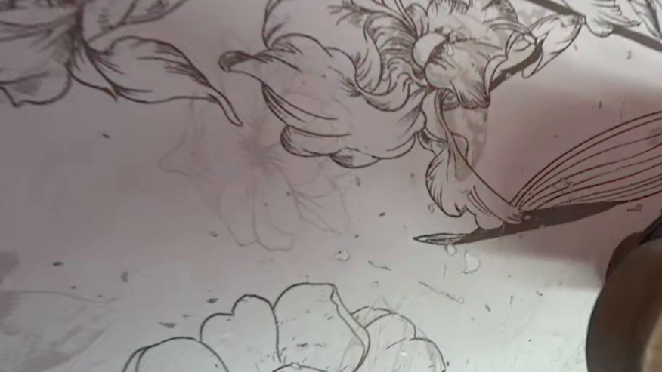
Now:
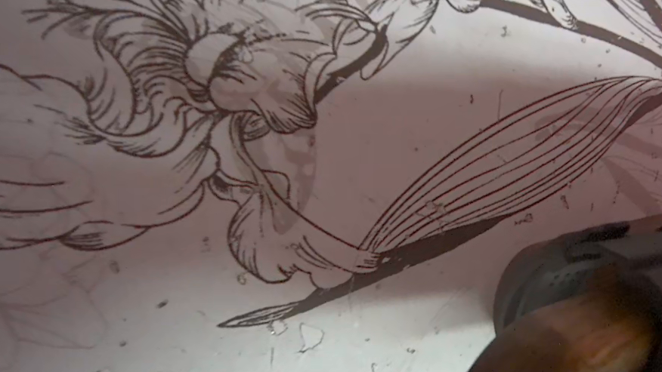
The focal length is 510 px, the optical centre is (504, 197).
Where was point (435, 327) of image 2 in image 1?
[559, 281]
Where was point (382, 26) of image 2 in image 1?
[539, 40]
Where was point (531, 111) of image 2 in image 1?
[646, 121]
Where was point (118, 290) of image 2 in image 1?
[358, 198]
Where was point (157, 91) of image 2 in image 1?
[395, 67]
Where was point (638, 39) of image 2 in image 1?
out of view
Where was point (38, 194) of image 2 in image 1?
[323, 124]
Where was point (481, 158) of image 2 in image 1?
[603, 151]
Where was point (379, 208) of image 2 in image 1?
[526, 176]
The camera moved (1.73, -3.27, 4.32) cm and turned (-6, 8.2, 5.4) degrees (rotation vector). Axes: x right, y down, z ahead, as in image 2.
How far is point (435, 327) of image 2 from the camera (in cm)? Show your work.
Match in image 1: (559, 281)
Lens distortion: small, but non-square pixels can throw off triangulation
Estimated depth ≈ 17.4 cm
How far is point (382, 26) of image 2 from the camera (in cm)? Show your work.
Match in image 1: (539, 40)
Lens distortion: small, but non-square pixels can throw off triangulation
Estimated depth ≈ 16.5 cm
